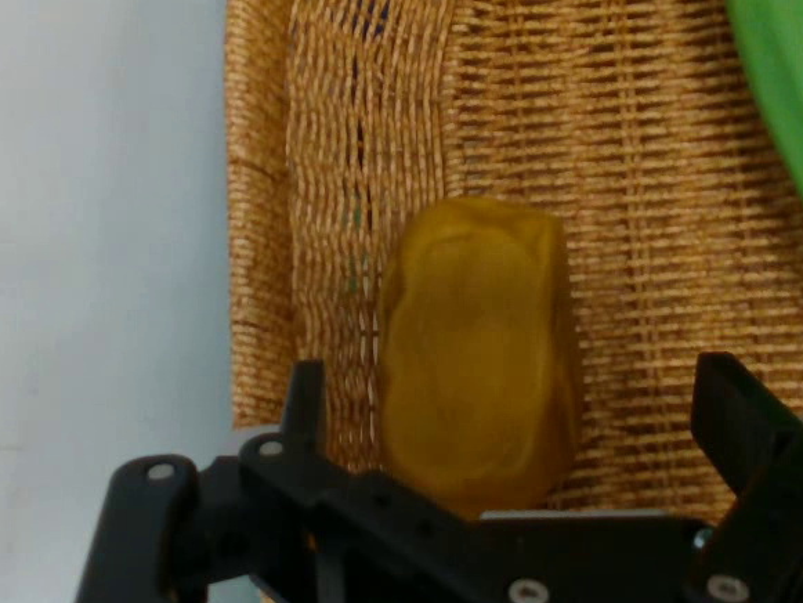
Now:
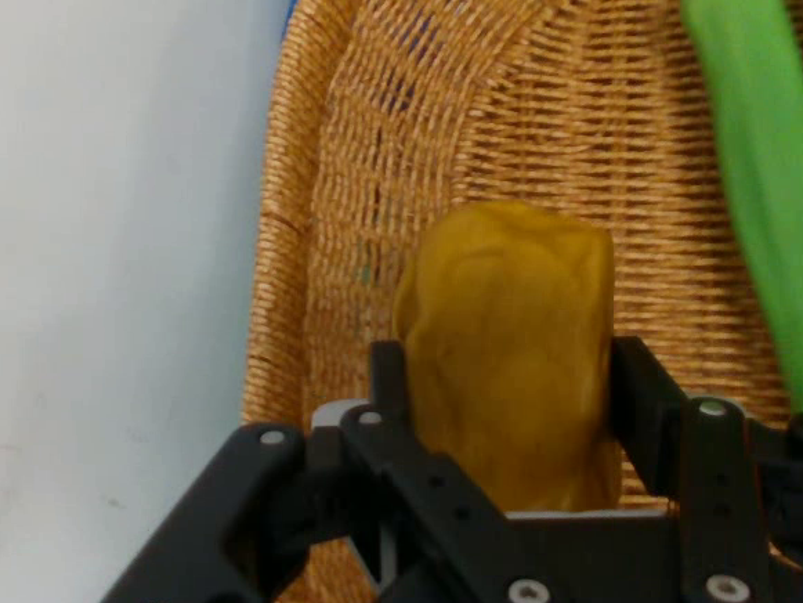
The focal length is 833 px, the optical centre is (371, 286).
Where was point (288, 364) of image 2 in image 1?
[277, 326]
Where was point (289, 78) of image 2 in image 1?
[242, 5]
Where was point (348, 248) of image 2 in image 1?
[334, 192]
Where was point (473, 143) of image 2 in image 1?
[459, 62]
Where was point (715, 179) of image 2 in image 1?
[734, 67]
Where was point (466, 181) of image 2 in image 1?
[456, 105]
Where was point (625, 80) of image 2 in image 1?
out of view
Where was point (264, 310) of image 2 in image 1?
[243, 269]
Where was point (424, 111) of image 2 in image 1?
[402, 32]
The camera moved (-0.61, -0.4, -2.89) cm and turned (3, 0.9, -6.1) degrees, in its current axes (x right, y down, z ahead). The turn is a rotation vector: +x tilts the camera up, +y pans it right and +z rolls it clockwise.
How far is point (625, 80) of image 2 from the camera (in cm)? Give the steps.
Match in image 1: out of view, so can't triangulate
Depth by eye ≈ 30.8 cm
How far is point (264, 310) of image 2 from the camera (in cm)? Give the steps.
Match in image 1: (243, 269)
Lens distortion: small
With the camera's turn undone = (243, 269) rotated by (-3, -0.9, 6.1) degrees = (230, 298)
Shift in x = 230 - 264 = -34 px
Pixels from centre = 230 - 371 = -141 px
Depth = (focal length * move right - pixels from centre * move ahead) / shift = (833 * (-0.61) - (-141) * (-2.89)) / (-34) = (-508.13 - 407.49) / (-34) = -915.62 / (-34) = 26.9 cm
